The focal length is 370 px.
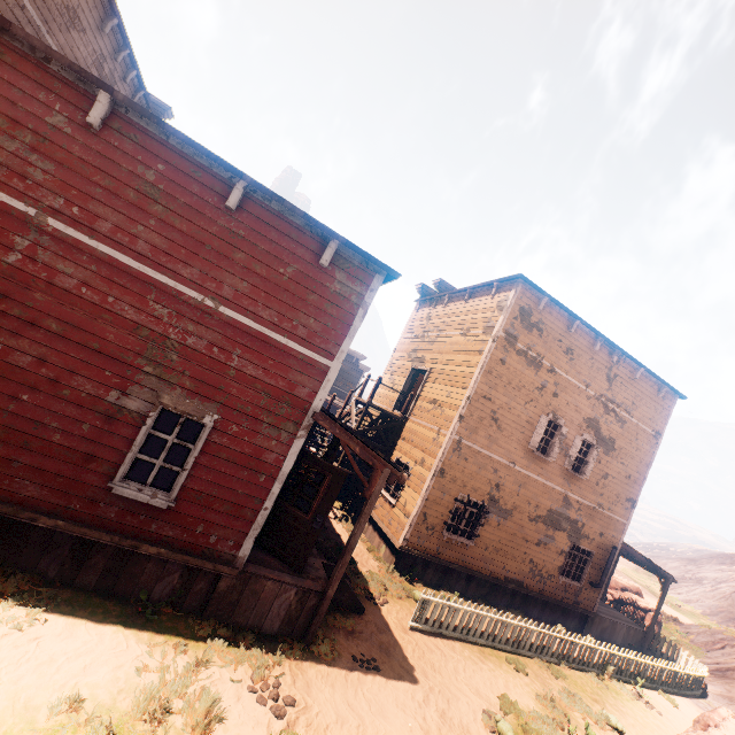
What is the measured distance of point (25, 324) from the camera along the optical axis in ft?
17.6

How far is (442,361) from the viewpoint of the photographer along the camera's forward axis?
1529 centimetres

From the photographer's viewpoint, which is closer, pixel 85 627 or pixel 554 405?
pixel 85 627

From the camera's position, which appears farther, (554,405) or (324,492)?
(554,405)

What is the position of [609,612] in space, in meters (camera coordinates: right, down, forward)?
(11.08, 11.24, 16.84)

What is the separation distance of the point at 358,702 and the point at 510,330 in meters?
11.2

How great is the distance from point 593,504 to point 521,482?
3918 millimetres

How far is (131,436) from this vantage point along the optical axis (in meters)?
5.90

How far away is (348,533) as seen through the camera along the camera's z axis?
45.6 ft

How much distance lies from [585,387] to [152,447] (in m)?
15.3

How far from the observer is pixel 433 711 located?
686 cm

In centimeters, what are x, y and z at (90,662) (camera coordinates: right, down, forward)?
(-363, 386, 482)

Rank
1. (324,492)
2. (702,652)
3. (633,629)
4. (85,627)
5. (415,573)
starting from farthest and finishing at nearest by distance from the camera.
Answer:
(702,652)
(633,629)
(415,573)
(324,492)
(85,627)

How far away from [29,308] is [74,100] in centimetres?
313

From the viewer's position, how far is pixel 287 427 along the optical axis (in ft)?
22.1

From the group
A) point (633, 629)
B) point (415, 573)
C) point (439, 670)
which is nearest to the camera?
point (439, 670)

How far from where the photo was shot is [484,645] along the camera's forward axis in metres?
10.3

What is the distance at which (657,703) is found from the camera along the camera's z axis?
12078 millimetres

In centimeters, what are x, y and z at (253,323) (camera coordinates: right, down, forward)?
(-200, -77, 642)

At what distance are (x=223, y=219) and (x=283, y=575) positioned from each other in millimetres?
6598

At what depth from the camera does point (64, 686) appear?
174 inches

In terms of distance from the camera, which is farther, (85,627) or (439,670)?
(439,670)

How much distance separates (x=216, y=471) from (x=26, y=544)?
2.84 metres
